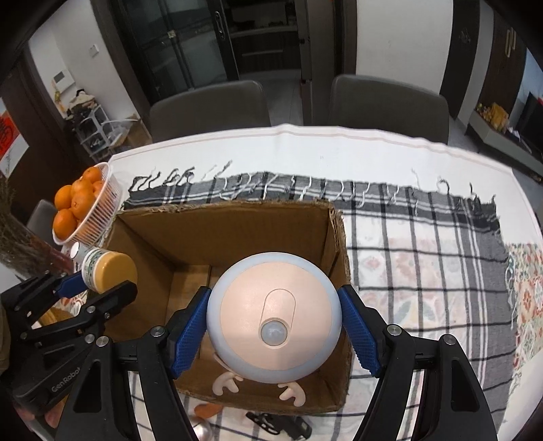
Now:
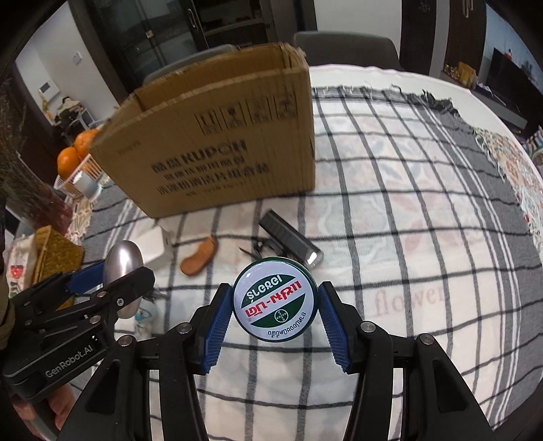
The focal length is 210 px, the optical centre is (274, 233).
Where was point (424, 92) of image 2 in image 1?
[472, 193]
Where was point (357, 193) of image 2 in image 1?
[359, 376]
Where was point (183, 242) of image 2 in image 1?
hidden
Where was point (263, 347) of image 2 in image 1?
out of view
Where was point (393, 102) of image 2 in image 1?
[438, 220]
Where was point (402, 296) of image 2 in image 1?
out of view
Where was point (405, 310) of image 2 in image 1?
out of view
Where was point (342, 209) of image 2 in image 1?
hidden
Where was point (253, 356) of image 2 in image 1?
out of view
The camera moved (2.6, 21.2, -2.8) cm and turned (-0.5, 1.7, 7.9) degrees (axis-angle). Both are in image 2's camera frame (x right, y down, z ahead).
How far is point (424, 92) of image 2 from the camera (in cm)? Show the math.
Same point in image 1: (472, 193)
Lens distortion: too large to triangulate
Depth by eye ~ 35.2 cm
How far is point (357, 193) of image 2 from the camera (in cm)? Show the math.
Same point in image 1: (359, 376)
Lens distortion: too large to triangulate
Depth by eye ~ 23.8 cm
